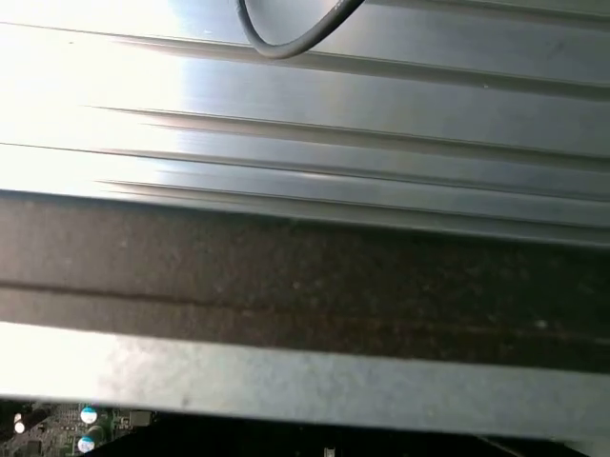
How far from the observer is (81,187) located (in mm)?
225

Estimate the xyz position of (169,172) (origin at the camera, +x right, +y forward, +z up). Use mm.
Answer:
(-80, 226, 38)

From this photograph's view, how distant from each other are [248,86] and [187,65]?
3.6cm

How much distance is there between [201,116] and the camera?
0.715ft

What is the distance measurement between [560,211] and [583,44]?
0.098m

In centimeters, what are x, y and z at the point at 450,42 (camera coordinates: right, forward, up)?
(8.3, 21.2, 11.0)

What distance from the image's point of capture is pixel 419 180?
0.762 feet

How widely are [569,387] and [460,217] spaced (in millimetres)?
217

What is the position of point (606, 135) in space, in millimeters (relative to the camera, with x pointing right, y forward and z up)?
(182, 224, 60)

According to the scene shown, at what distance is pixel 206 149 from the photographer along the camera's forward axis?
8.78 inches

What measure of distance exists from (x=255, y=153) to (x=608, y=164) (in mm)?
216

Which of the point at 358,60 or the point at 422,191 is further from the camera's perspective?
the point at 422,191

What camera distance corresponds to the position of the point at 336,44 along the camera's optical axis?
210 mm

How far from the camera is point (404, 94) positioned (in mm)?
218

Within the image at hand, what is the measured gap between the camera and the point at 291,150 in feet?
0.739

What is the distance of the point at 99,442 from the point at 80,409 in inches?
0.72

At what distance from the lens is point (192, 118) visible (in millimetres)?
218

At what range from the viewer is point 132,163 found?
0.734ft

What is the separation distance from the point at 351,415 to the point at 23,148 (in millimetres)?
258

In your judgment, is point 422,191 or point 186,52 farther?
point 422,191
